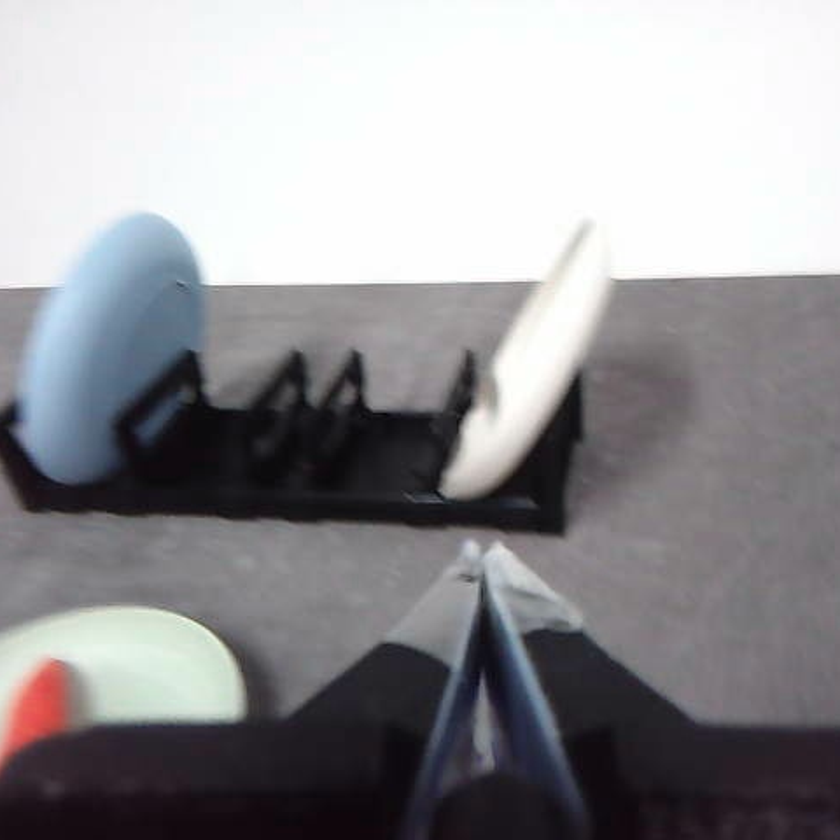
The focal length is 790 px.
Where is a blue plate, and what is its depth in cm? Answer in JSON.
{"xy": [123, 315], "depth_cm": 48.8}
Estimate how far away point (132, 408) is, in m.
0.526
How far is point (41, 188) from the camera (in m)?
0.867
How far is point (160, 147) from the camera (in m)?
0.817
